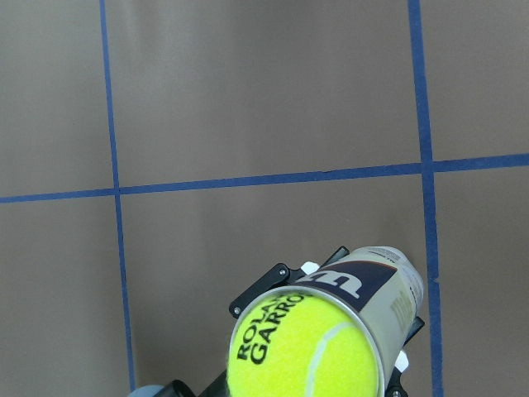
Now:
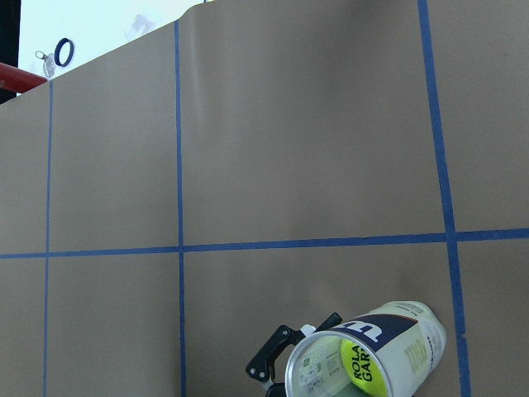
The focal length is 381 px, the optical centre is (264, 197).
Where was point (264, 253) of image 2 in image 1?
[213, 193]
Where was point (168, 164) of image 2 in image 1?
[95, 90]
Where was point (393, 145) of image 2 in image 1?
[363, 58]
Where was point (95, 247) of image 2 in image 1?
[19, 193]
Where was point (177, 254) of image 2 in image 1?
[113, 197]
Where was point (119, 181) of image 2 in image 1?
[40, 114]
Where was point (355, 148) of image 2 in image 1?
[318, 63]
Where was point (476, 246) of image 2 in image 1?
[456, 177]
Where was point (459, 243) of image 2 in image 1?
[435, 174]
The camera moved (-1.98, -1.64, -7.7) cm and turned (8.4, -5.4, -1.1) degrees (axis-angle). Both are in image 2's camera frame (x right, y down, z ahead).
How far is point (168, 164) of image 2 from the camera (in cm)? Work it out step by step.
Match in image 1: (95, 90)
Lens distortion: small
Corrected for the turn = (95, 90) rotated by (-8.4, 5.4, 1.1) degrees = (142, 148)
Shift in x = 142 - 168 = -26 px
Pixels from centre = 142 - 264 = -122 px
Depth = (focal length * move right - pixels from centre * move ahead) / shift = (381 * (-1.98) - (-122) * (-7.7)) / (-26) = (-754.38 - 939.4) / (-26) = -1693.78 / (-26) = 65.1 cm
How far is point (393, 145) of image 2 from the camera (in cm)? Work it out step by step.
Match in image 1: (363, 58)
Lens distortion: small
Corrected for the turn = (363, 58) rotated by (-8.4, 5.4, 1.1) degrees = (400, 118)
Shift in y = 118 - 145 = -27 px
Pixels from centre = 118 - 197 = -79 px
Depth = (focal length * move down - pixels from centre * move ahead) / shift = (381 * (-1.64) - (-79) * (-7.7)) / (-27) = (-624.84 - 608.3) / (-27) = -1233.14 / (-27) = 45.7 cm
